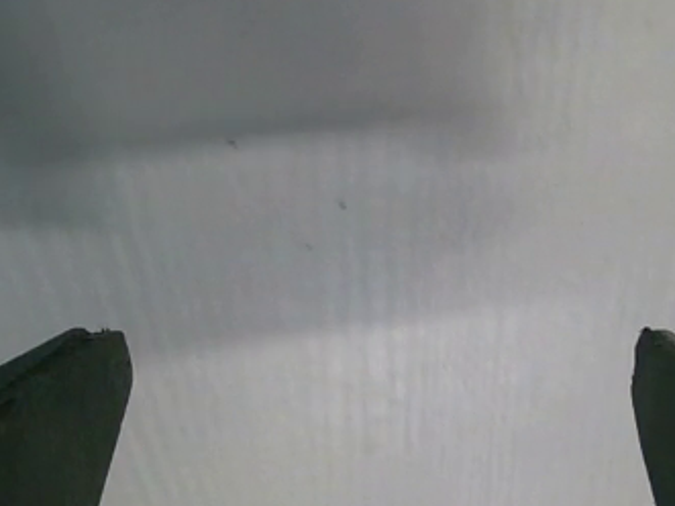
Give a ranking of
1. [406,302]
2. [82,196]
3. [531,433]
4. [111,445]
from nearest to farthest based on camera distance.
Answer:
[111,445] → [82,196] → [406,302] → [531,433]

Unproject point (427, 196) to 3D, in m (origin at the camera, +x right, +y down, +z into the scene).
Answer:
(0.018, -0.011, 0.179)

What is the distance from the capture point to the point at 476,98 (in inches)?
6.64

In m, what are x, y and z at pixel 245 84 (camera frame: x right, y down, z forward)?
(-0.016, -0.030, 0.162)

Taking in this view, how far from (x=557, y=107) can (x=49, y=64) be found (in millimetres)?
94

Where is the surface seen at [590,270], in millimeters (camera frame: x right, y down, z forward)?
(57, 5, 195)

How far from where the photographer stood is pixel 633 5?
16.2 cm

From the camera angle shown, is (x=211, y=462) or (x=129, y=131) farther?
(x=211, y=462)

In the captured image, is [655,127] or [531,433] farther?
[531,433]

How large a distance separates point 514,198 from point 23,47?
9.8 cm

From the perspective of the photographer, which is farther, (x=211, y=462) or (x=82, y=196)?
(x=211, y=462)

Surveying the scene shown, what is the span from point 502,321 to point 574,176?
3.8cm

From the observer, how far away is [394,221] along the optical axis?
182 millimetres

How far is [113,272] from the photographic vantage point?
0.180 meters

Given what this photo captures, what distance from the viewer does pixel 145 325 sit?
0.189 meters

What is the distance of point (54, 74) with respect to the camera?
0.156m

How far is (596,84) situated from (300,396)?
9.5cm

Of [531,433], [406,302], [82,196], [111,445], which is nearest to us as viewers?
[111,445]

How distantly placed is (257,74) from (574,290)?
0.287 ft

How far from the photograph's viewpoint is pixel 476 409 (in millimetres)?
215

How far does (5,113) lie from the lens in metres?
0.158

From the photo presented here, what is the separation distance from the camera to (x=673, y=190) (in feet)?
0.610
